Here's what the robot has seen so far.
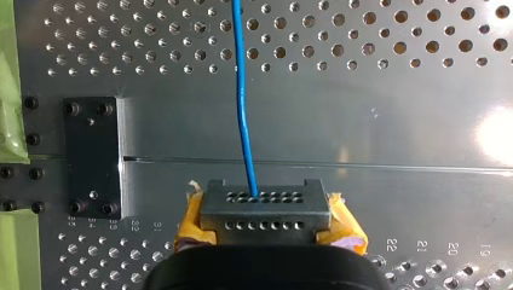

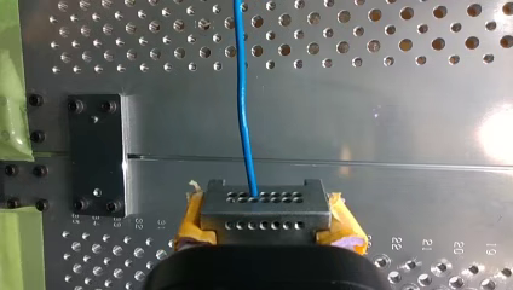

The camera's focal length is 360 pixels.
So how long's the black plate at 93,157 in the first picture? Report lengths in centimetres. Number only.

9.8

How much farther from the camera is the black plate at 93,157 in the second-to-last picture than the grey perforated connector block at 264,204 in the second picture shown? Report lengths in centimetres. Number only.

18.0

